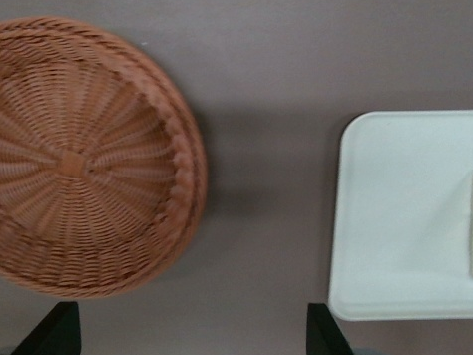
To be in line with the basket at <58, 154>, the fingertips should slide 17.0 centimetres to the left.
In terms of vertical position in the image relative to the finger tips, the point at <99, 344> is further down.
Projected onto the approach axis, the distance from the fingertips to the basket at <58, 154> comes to 27.3 centimetres.
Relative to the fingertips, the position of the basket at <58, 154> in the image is higher.
